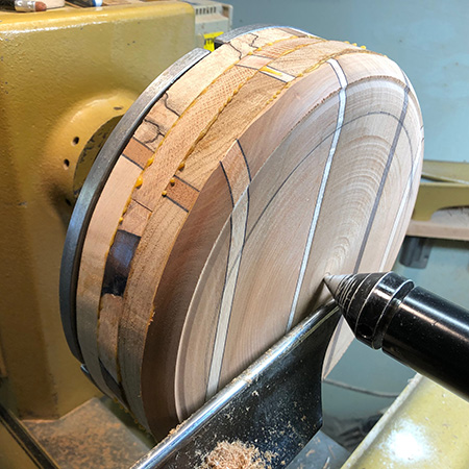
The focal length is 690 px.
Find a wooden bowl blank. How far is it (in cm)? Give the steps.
Position in the image: (243, 215)
Opposite edges: (102, 387), (374, 55)
Apparent size = sqrt((374 - 102)^2 + (387 - 55)^2) = 429 px
True size: about 29.0 cm
Distance from the camera = focal length * true size / apparent size = 690 * 29.0 / 429 = 46.6 cm
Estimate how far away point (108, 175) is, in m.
0.475
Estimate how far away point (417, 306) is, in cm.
50.0
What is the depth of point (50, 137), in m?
0.589
